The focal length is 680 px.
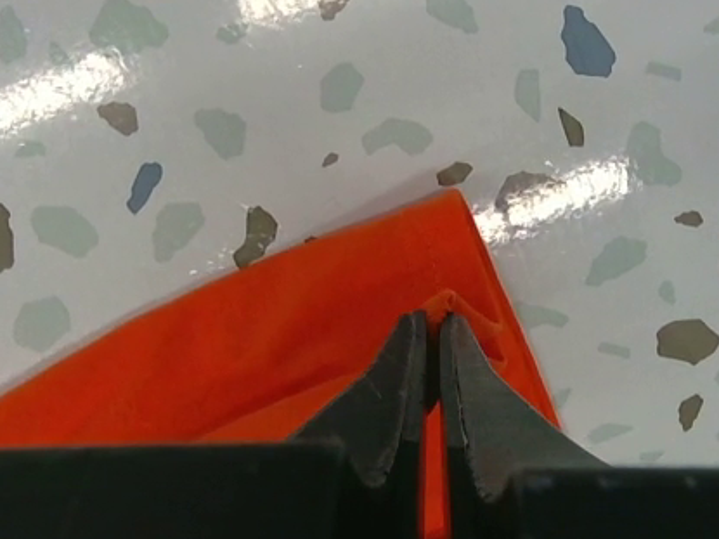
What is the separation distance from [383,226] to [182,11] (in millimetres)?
78

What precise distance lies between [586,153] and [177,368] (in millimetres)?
137

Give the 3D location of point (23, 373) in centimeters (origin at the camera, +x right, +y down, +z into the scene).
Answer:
(-10.1, 3.1, 21.9)

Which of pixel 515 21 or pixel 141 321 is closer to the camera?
pixel 515 21

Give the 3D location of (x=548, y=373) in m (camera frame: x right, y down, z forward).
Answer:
(0.061, 0.033, 0.214)

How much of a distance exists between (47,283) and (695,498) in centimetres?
20.8

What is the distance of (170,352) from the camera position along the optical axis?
8.33 inches

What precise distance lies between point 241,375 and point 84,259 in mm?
56

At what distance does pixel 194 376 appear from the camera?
0.698ft

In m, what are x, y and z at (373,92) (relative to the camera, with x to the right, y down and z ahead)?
(0.004, -0.049, 0.188)

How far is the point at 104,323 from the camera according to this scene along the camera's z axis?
0.699ft

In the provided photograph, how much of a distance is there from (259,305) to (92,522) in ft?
0.568

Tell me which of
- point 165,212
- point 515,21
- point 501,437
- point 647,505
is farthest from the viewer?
point 165,212

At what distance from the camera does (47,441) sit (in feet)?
0.723

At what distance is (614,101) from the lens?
0.186 metres

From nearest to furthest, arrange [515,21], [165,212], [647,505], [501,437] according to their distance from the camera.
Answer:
[647,505]
[501,437]
[515,21]
[165,212]

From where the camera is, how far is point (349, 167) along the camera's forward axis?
195 millimetres

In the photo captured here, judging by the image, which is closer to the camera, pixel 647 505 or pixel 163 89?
pixel 647 505

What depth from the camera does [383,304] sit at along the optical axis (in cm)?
20.2

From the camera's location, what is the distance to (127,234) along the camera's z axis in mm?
204

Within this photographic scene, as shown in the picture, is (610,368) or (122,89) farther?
(610,368)

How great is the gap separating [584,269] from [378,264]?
0.207 feet

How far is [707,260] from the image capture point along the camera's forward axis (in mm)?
200
